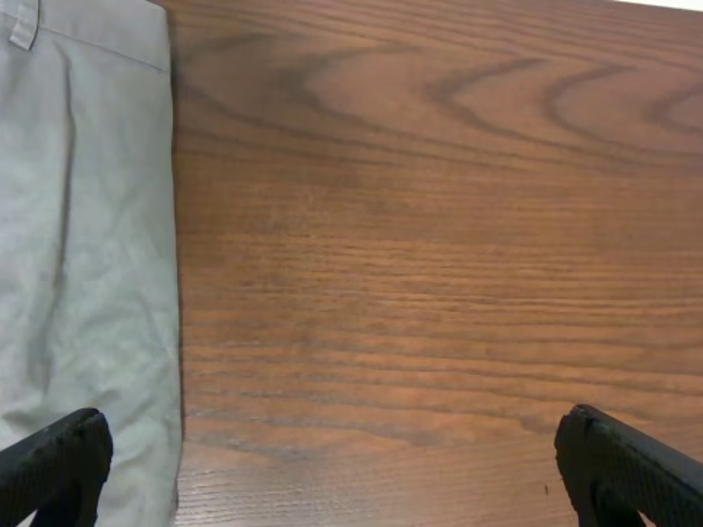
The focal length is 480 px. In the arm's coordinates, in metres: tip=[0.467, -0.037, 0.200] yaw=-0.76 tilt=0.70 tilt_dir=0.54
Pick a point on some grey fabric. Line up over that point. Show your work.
Grey fabric: at (21, 243)
Where the gripper would land: (260, 389)
Error right in the picture ~ -0.128 m
Error up in the picture ~ 0.074 m
Picture right, in the arm's axes = (cos(yaw), sin(yaw)) = (cos(-0.76), sin(-0.76)) = (0.725, -0.689)
Picture up, in the arm's axes = (-sin(yaw), cos(yaw)) = (0.689, 0.725)
Move = error right * picture right + error up * picture up = -0.128 * (0.725, -0.689) + 0.074 * (0.689, 0.725) = (-0.042, 0.142) m
Goal = tip + move = (0.467, -0.037) + (-0.042, 0.142) = (0.425, 0.105) m
Length of the move = sqrt((-0.042)**2 + 0.142**2) = 0.148 m
Already lined up (within 0.02 m)? 0.148 >= 0.02, so no
